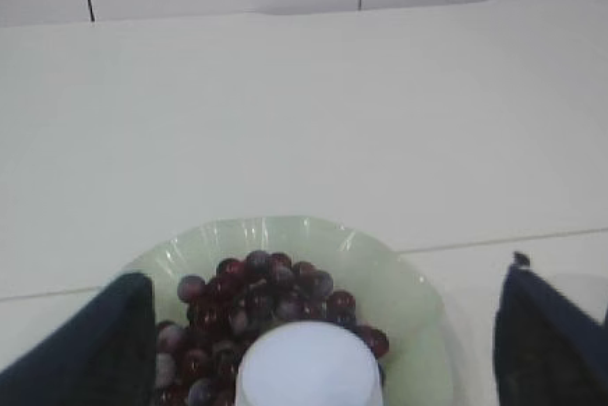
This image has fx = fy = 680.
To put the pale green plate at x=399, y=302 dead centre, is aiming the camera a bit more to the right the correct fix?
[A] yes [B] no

[A] yes

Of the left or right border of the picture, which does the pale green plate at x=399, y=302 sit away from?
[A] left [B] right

[A] left

